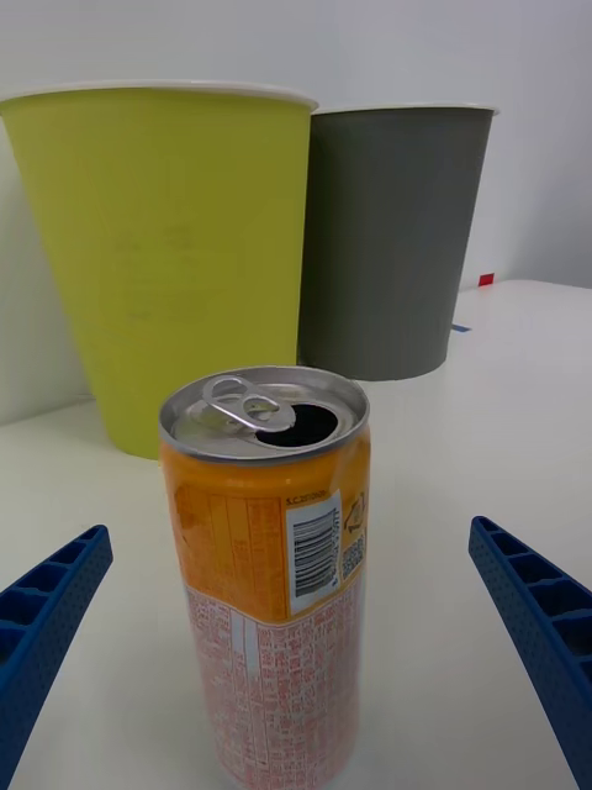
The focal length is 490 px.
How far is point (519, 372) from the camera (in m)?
0.471
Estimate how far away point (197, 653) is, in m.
0.141
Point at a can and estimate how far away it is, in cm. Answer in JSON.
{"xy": [269, 563], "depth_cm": 10.9}
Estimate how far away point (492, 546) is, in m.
0.127
